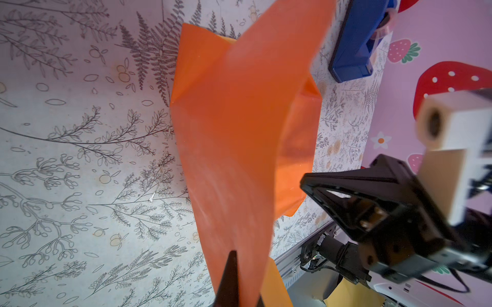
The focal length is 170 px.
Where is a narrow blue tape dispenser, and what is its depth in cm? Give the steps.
Pixel: (368, 16)
Edges: (340, 32), (377, 44)
Apparent size = √((377 - 340)² + (44 - 32)²) = 39 px
True size ≈ 7.3 cm
Depth = focal length · true size / apparent size = 170 · 7.3 / 39 = 31.8 cm
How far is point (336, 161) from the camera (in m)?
0.51
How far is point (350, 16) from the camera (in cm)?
34.9
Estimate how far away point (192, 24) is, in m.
0.18
